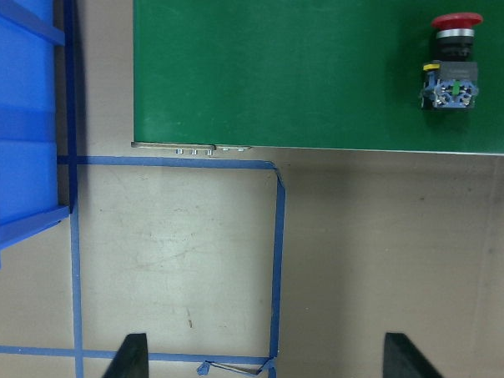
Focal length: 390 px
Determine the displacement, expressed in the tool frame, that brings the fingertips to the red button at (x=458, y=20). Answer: right by 6.6 in / up by 7.4 in / forward by 7.2 in
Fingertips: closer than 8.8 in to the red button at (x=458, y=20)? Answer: nope
